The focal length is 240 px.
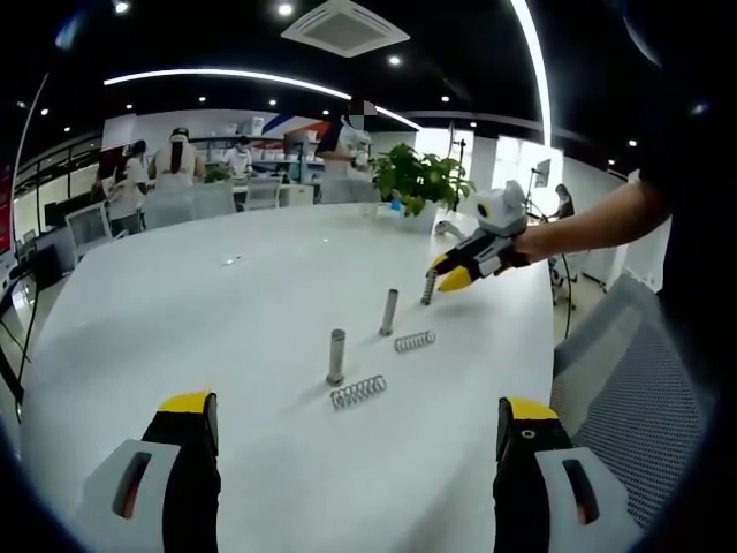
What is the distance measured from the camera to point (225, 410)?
0.526 ft

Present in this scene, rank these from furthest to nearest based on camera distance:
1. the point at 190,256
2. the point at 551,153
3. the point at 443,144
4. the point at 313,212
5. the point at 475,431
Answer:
the point at 443,144
the point at 551,153
the point at 313,212
the point at 190,256
the point at 475,431

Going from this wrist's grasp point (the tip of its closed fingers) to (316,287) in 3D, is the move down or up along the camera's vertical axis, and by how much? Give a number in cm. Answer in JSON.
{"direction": "up", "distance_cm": 5.6}

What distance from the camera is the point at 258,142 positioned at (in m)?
3.979

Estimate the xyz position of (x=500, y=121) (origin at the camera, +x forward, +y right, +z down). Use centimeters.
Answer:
(366.3, 286.8, -346.6)

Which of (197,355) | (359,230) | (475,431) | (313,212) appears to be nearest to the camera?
(475,431)

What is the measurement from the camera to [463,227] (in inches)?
45.43

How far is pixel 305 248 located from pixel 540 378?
53.7 cm

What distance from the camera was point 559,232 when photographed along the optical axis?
0.912 ft

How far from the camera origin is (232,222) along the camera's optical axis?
0.793 metres

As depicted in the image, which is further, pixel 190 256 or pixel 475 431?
pixel 190 256

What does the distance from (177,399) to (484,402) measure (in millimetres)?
242

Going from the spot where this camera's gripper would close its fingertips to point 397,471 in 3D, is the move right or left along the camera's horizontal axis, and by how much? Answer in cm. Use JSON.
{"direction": "right", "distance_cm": 2.0}

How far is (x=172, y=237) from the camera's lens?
594mm

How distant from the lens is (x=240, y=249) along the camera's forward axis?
52.8 centimetres

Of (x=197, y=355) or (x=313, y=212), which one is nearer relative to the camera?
(x=197, y=355)

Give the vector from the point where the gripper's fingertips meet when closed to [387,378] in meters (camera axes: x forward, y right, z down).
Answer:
(0.110, 0.019, 0.032)

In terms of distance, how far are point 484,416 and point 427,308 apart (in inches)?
7.96

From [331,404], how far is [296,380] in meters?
0.042

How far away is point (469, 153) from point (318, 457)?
5.908 metres

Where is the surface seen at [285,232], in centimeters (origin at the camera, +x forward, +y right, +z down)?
(69.8, -23.9, -16.3)

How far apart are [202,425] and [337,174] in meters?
1.696

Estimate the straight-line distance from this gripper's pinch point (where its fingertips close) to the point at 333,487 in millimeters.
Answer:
79

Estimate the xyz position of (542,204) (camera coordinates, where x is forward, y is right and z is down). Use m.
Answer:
(3.341, 3.220, -1.470)

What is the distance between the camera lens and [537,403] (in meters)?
0.084

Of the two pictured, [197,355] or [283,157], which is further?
[283,157]

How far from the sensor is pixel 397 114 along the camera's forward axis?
474.8cm
